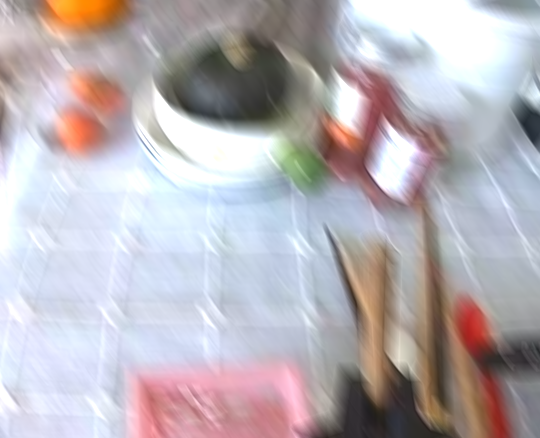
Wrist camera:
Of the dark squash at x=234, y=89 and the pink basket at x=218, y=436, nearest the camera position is the pink basket.
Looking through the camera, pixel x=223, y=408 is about 229 millimetres away.
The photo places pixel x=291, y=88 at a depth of 436 millimetres.
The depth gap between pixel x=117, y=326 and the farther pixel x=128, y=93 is 175 millimetres.
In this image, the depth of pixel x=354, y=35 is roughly 387 millimetres.
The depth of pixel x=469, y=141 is 494 millimetres.
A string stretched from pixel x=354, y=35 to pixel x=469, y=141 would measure 191 millimetres.
